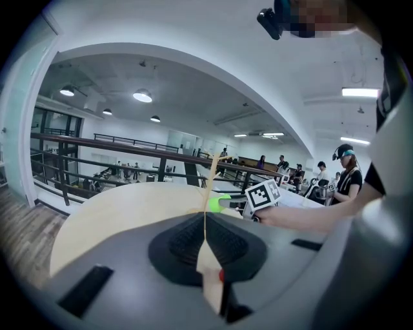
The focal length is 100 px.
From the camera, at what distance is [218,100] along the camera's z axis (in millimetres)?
3751

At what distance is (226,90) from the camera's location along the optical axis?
9.858 ft

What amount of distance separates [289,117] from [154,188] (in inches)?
110.46

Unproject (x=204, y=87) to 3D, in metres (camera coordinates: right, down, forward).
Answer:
(-0.049, -2.900, 3.090)

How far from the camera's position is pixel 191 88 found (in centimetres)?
322.6

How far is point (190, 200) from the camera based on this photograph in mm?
613

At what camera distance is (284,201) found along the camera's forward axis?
89.8 centimetres

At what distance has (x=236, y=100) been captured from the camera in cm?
351.4

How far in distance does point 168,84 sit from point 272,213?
15.159 feet

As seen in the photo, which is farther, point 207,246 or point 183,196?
point 183,196

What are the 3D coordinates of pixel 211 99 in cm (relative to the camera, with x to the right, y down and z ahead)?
(25.6, -291.0, 383.2)

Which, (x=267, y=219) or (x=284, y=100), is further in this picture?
(x=284, y=100)

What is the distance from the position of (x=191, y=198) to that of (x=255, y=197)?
491 mm

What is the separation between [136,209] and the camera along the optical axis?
1.268 ft

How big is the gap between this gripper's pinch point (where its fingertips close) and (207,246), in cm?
31.5

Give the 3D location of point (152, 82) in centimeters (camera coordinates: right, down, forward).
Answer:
(-205.8, -324.1, 282.5)

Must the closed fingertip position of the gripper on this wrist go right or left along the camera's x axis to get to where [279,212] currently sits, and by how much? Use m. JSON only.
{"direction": "right", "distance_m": 0.203}

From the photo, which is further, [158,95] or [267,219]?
[158,95]

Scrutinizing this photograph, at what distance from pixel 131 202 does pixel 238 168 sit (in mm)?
1281

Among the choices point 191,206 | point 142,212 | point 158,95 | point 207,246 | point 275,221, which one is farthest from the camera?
point 158,95

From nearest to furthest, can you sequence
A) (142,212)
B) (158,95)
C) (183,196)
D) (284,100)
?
(142,212)
(183,196)
(284,100)
(158,95)

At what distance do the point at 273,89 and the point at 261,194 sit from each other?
7.292 feet

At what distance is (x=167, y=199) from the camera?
552mm

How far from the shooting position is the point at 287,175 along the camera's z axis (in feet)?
8.59

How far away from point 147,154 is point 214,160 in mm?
777

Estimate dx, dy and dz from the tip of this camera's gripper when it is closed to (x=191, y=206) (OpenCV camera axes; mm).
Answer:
(-88, 193, 438)

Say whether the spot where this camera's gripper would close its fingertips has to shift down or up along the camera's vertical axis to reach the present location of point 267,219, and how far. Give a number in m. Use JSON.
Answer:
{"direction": "down", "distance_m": 0.107}
